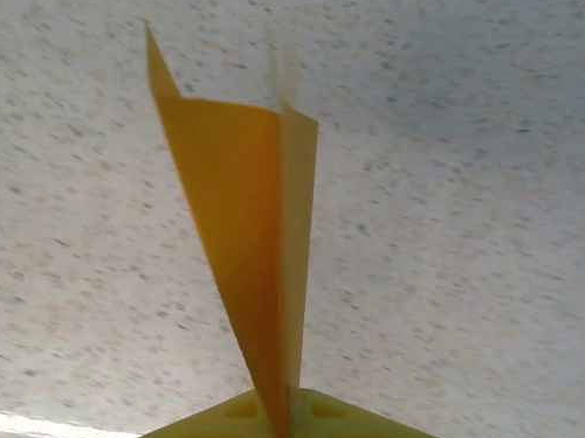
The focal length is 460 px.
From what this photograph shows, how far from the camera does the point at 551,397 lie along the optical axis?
25.3 cm

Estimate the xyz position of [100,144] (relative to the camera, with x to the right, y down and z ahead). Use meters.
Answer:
(-0.095, -0.037, 0.223)

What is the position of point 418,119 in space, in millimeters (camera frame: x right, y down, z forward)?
(65, -52, 244)

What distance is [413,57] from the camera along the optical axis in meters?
0.243

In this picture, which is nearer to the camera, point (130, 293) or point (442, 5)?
point (130, 293)

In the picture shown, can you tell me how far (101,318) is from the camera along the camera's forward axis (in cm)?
22.3

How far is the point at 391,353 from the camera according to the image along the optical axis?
0.792 feet

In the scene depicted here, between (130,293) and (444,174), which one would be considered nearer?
(130,293)

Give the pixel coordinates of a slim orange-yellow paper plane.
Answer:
[247,226]

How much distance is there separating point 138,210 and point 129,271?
0.031 m

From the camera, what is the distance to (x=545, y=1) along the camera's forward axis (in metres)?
0.253

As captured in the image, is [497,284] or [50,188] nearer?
[50,188]

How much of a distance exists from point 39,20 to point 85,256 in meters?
0.116

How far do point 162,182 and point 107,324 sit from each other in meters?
0.076

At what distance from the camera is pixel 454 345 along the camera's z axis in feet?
0.807

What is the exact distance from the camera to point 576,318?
0.836 ft

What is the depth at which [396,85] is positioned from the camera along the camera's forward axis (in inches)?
9.54
